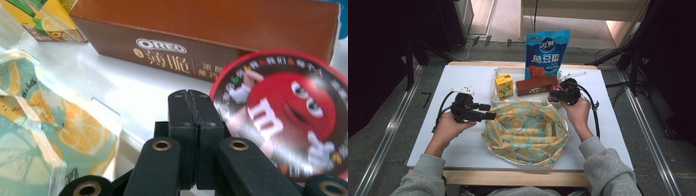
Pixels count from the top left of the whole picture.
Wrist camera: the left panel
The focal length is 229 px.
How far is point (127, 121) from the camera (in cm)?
19.1
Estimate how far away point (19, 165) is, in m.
0.112
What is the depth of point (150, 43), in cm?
17.2
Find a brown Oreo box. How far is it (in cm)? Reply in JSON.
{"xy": [203, 26], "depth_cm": 15.1}
